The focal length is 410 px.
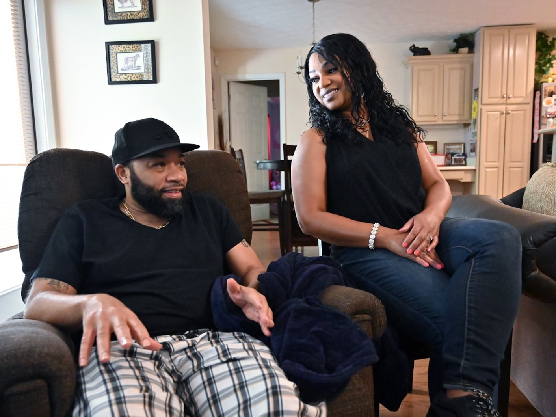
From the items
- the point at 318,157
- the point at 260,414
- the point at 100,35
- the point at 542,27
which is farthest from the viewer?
the point at 542,27

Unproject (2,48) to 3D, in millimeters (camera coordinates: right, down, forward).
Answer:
(-1627, -945, 2416)

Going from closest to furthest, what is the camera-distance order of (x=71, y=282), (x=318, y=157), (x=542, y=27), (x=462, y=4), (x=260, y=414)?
(x=260, y=414) → (x=71, y=282) → (x=318, y=157) → (x=462, y=4) → (x=542, y=27)

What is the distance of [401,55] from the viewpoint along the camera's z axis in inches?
224

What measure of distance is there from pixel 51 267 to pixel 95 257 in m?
0.11

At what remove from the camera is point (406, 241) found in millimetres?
1234

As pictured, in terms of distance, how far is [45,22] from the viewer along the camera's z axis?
8.68 ft

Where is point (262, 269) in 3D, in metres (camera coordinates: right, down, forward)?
(-0.05, 0.19, 1.28)

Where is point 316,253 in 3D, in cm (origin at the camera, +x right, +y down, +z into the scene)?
(41, 48, 442)

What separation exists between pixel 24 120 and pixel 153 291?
2.10m

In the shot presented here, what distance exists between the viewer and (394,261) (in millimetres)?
1242

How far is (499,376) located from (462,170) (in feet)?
15.7

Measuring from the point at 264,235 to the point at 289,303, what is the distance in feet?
14.3

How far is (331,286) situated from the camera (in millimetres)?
1134

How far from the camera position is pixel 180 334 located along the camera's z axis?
1101 millimetres

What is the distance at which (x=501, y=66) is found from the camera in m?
5.05

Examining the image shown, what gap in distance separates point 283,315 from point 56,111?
246 cm

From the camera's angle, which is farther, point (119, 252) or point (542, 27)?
point (542, 27)

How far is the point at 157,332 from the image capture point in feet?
3.61

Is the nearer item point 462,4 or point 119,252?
point 119,252

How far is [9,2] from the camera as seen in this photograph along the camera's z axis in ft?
8.11

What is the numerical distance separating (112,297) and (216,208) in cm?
49

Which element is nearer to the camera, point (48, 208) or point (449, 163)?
point (48, 208)
